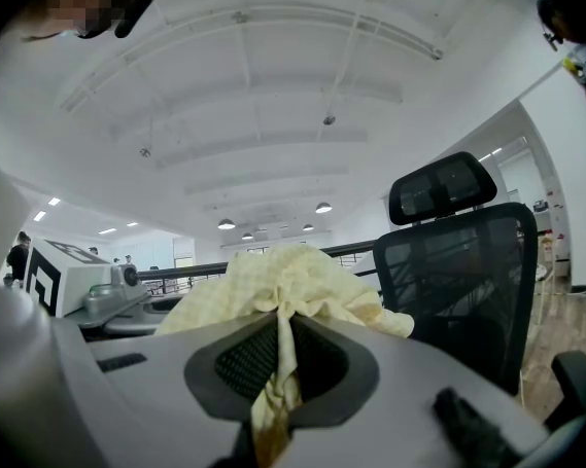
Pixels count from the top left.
| point 383,150 distance to camera | 10 feet |
| d(point 383,150, point 279,179) | 10 feet |
| point 228,171 / point 418,281 distance | 15 feet |
| distance from camera to point 228,171 | 13 feet |
| measured distance point 271,303 to point 301,151 | 14 feet |
| camera-to-point 279,179 distance | 16 feet |
| camera-to-point 301,151 distance | 13 feet |
